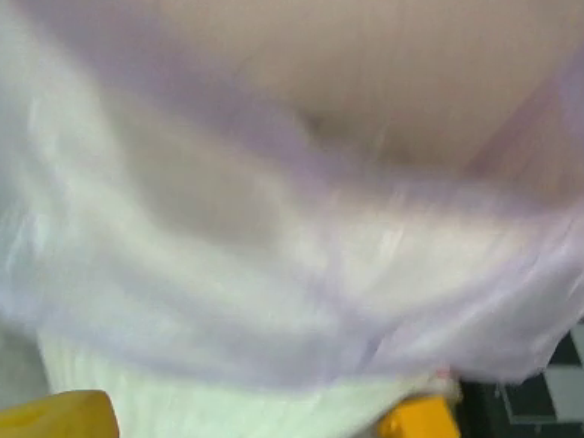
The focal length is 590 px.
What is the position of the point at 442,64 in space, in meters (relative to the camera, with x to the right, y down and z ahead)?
(0.090, -0.092, 0.341)

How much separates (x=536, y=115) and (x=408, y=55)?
9.7 centimetres

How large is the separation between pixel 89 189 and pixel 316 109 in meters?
0.294

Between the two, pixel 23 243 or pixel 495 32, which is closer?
pixel 23 243

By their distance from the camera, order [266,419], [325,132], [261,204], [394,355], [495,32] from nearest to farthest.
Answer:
[261,204]
[394,355]
[266,419]
[495,32]
[325,132]

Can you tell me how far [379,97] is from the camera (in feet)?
1.244

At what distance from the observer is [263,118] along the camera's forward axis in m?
0.125

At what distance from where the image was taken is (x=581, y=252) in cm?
14.0

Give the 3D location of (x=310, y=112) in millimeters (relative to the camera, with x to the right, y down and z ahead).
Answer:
(13, -73, 407)

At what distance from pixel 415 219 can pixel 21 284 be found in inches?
3.37

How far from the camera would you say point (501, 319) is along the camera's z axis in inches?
6.57

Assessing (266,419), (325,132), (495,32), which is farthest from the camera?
(325,132)

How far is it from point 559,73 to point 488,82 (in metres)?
0.049

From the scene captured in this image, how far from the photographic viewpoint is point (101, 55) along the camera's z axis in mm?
128

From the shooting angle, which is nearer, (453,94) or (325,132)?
(453,94)

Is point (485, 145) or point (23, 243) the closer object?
point (23, 243)

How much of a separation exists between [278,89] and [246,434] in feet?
0.752

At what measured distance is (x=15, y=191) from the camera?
129mm

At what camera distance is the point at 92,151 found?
0.398ft

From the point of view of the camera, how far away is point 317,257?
0.400 ft

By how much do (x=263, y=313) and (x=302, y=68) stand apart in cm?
27.7

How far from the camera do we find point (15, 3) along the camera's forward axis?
129mm

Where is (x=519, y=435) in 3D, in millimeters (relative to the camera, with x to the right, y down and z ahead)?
(154, 147, 388)
